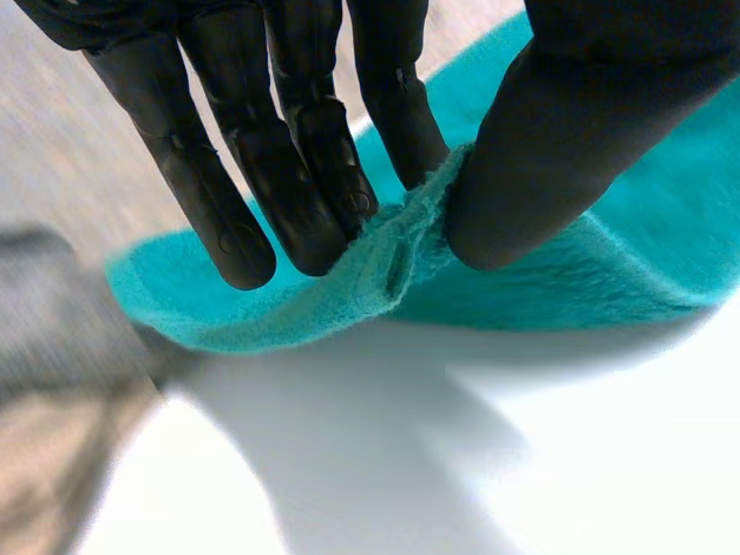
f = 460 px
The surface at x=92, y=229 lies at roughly 0.539m from the camera.
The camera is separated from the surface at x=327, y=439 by 0.194m.
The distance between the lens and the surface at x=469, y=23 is 0.708m.
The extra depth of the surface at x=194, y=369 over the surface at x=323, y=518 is 0.118m.
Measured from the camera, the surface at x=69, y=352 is 0.246m away.
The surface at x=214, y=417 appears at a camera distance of 0.241m.
